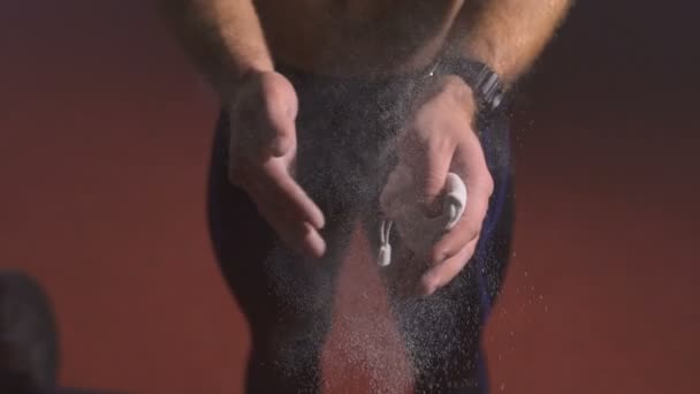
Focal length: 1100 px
the black wristwatch len: 7cm
